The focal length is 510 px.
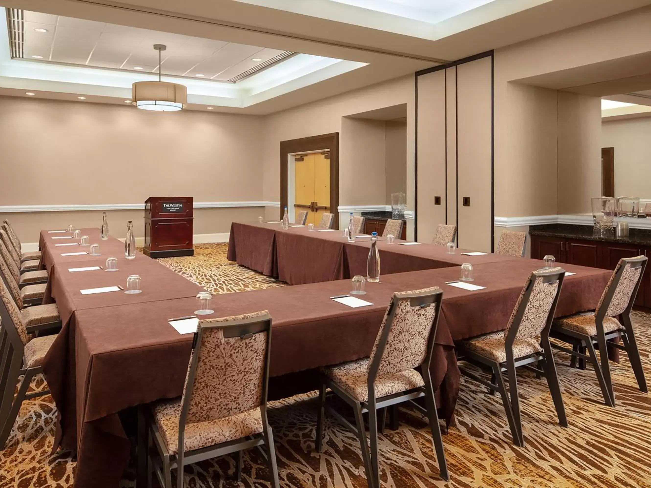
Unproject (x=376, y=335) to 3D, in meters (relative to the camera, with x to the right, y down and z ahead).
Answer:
(0.27, 0.49, 2.74)

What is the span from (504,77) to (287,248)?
11.7ft

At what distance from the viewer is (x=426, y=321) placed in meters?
2.36

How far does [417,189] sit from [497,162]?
158cm

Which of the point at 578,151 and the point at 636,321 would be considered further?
the point at 578,151

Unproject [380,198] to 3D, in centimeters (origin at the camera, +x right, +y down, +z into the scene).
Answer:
(110, -91, 1029)

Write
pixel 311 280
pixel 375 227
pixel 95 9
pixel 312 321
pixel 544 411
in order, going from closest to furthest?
1. pixel 312 321
2. pixel 544 411
3. pixel 95 9
4. pixel 311 280
5. pixel 375 227

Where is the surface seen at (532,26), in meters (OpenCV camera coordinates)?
(2.25, -2.37, 5.63)

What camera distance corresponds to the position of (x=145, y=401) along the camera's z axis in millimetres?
2107

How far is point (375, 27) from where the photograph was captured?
573 cm

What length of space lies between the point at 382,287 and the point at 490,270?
1.12 m

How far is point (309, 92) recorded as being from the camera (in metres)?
9.42

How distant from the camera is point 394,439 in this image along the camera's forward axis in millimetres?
2801

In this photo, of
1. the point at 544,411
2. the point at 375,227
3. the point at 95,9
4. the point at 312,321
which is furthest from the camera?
the point at 375,227

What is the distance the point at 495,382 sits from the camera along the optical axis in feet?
11.2

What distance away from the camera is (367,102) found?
899cm

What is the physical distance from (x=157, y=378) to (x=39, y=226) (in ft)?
32.2

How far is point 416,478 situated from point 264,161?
10965 mm

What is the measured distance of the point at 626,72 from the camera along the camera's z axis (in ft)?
19.6

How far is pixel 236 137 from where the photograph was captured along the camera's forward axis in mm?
12367

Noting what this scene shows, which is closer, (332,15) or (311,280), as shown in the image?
(332,15)

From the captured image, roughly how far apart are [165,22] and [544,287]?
15.6 ft
